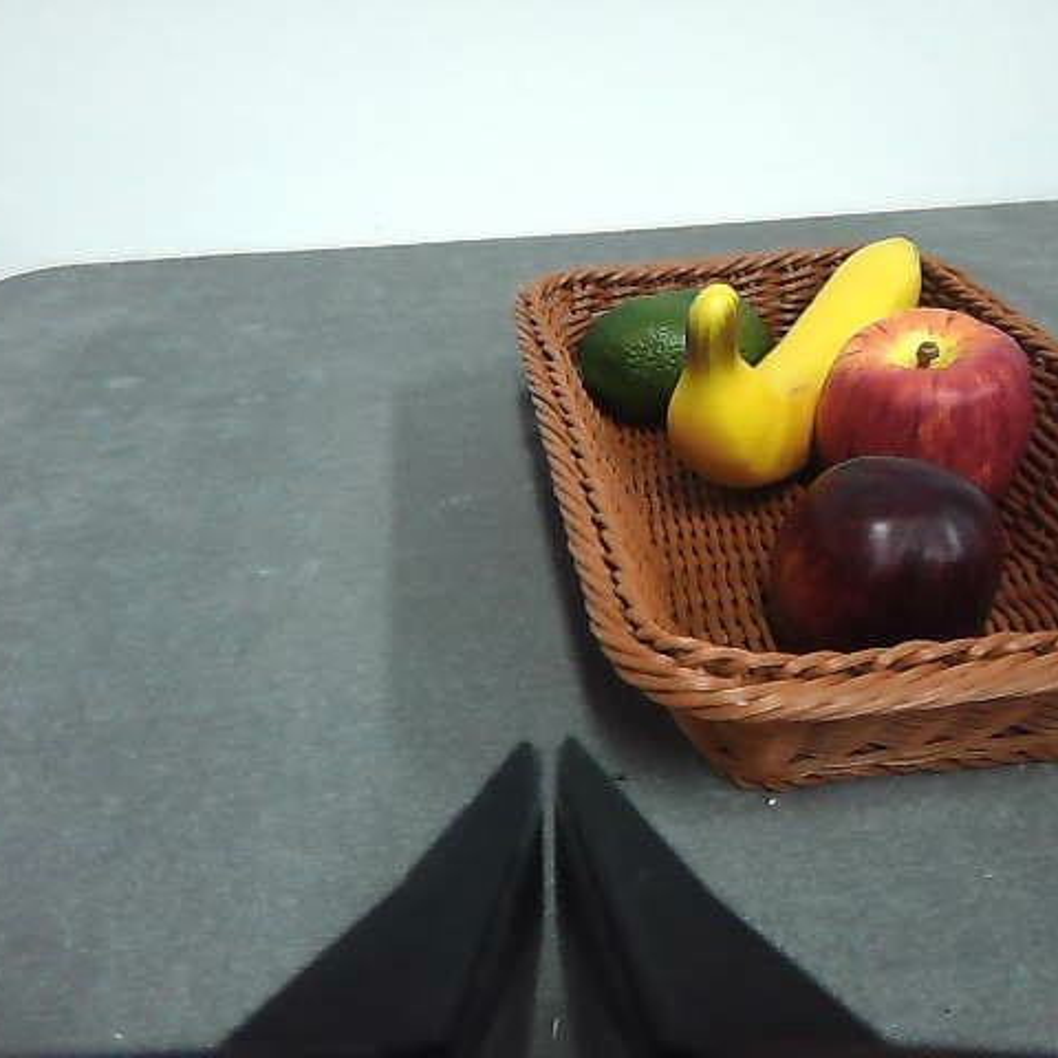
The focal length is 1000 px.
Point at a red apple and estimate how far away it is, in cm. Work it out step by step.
Position in the image: (929, 395)
Edges: (827, 375), (1034, 414)
Span in the image = √((1034 − 827)² + (414 − 375)²) = 211 px
Real span ≈ 6.7 cm
Depth = focal length × real span ÷ span in the image = 1000 × 6.7 ÷ 211 = 31.8 cm
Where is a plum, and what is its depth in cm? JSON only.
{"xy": [889, 552], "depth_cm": 26.5}
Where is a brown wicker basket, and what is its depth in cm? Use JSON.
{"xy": [633, 578], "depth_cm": 25.2}
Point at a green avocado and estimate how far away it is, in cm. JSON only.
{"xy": [646, 349], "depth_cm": 41.3}
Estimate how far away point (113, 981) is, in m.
0.234
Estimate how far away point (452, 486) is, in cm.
42.1
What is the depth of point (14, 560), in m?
0.384
